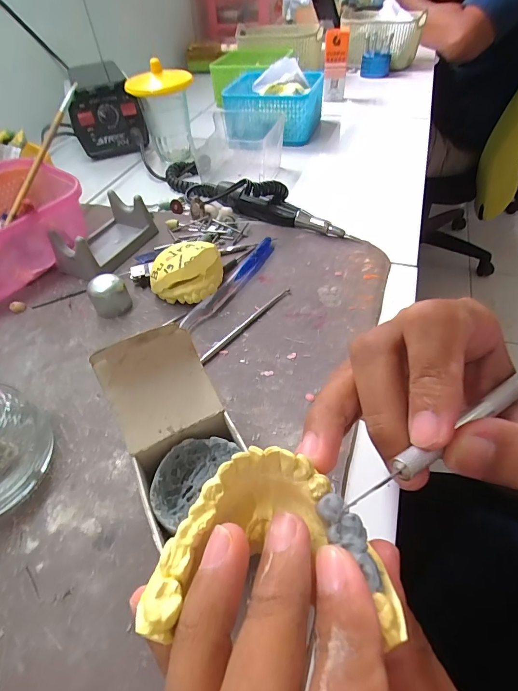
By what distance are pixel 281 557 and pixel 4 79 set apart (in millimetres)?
704

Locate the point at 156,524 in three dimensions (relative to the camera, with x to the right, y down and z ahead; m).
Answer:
(-0.046, 0.081, 0.166)

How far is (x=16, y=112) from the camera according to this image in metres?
0.543

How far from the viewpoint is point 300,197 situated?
2.435ft

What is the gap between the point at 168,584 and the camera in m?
0.095

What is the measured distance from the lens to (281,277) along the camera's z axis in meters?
0.335

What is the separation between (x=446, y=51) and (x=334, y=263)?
924 mm

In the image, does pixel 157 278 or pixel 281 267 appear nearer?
pixel 157 278

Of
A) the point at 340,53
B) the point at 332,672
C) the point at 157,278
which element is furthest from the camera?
the point at 340,53

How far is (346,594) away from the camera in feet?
0.285

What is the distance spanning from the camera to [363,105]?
654 mm

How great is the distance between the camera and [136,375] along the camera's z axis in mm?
195

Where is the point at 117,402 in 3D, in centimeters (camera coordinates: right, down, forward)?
(-7.4, 3.0, 19.2)

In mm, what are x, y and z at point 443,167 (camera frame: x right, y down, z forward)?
(573, -553, 1139)

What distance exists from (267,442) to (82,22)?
81.1 centimetres

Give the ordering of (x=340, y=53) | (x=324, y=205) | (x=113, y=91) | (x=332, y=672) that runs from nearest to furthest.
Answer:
(x=332, y=672), (x=113, y=91), (x=340, y=53), (x=324, y=205)

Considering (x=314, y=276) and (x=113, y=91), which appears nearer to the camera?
(x=314, y=276)

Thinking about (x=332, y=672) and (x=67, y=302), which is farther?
(x=67, y=302)

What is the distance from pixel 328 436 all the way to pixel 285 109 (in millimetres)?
528

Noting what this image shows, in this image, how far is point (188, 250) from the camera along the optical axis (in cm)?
30.3

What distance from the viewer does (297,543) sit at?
98mm

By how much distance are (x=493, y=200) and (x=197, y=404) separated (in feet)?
4.383

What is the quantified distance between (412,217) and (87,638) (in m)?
0.922
